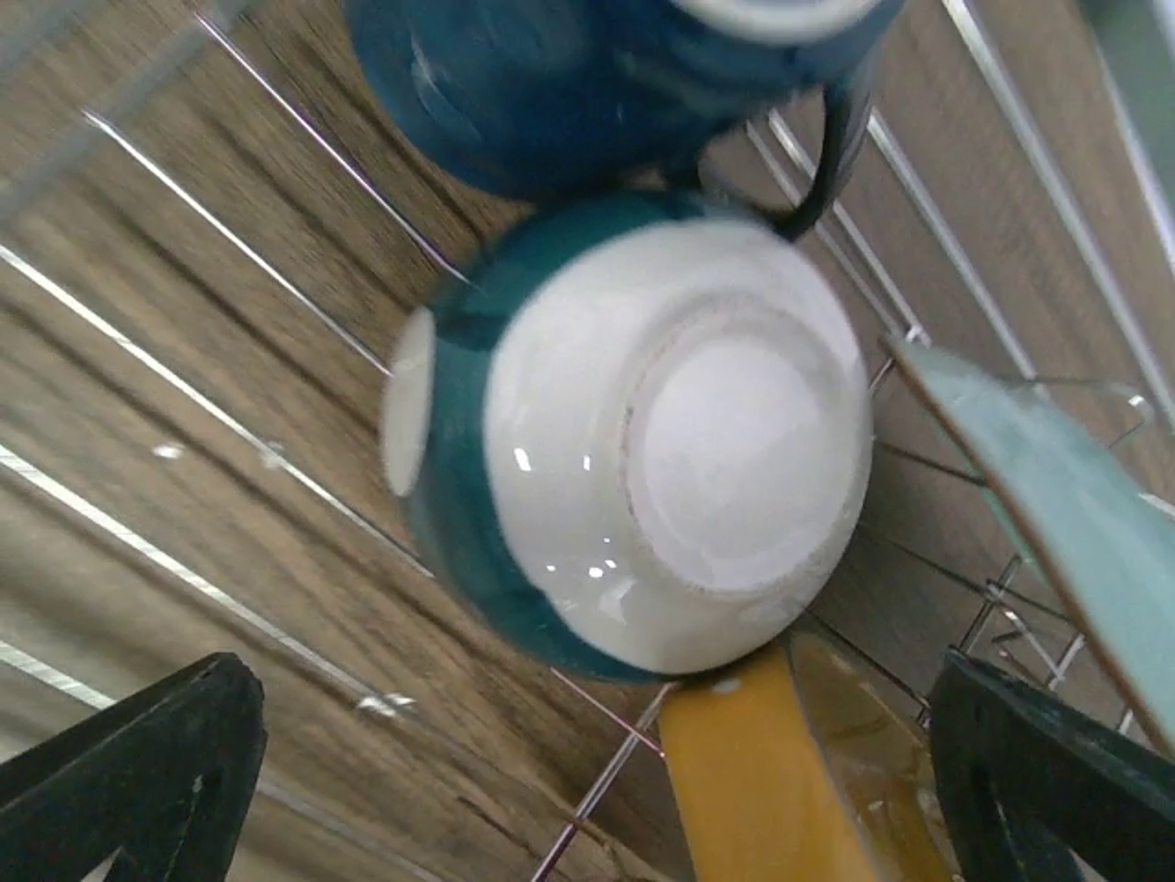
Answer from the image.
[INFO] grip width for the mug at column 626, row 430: 9.8 cm.
